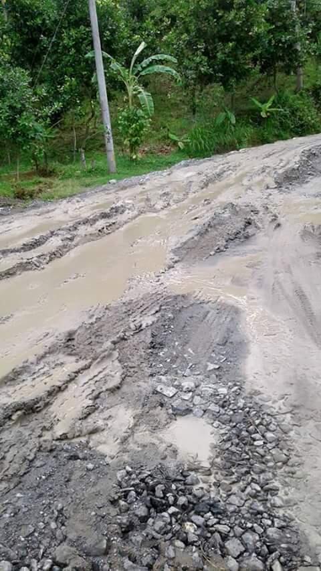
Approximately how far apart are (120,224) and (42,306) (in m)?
3.01

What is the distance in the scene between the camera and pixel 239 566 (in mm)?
2572

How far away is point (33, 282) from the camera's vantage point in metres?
6.14

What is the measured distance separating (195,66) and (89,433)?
14.0 m

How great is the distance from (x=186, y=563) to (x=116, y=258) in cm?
477

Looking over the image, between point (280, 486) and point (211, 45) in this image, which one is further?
point (211, 45)

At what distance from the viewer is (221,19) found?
14.4m

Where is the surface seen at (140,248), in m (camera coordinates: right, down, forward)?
(-0.32, -0.57, 7.19)

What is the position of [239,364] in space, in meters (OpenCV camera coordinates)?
(0.74, 0.74, 4.35)

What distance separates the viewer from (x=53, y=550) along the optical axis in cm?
264

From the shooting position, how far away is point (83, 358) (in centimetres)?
443

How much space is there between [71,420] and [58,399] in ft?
0.92

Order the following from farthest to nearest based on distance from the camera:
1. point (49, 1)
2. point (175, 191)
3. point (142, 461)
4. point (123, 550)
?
point (49, 1)
point (175, 191)
point (142, 461)
point (123, 550)

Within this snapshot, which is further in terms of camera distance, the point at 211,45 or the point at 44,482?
the point at 211,45

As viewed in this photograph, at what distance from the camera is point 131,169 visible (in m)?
12.9

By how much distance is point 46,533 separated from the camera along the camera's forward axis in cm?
274

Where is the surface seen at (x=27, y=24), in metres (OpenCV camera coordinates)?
(-3.79, -7.41, 13.17)

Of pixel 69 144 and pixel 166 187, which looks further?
pixel 69 144

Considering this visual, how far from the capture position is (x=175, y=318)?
5.14 metres

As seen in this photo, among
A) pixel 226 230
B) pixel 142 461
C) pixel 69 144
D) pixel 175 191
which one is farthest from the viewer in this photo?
pixel 69 144

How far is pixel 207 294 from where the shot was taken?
5652mm

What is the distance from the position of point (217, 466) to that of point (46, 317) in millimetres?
2787

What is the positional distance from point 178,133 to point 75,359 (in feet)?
43.4
